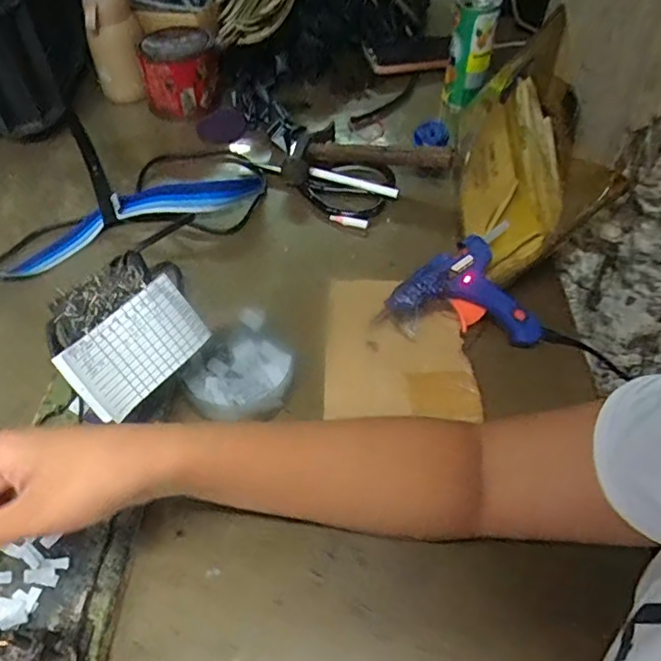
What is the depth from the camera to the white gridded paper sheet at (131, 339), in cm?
40.5
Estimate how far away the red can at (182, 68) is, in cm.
78.5
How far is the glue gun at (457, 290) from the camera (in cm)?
49.8
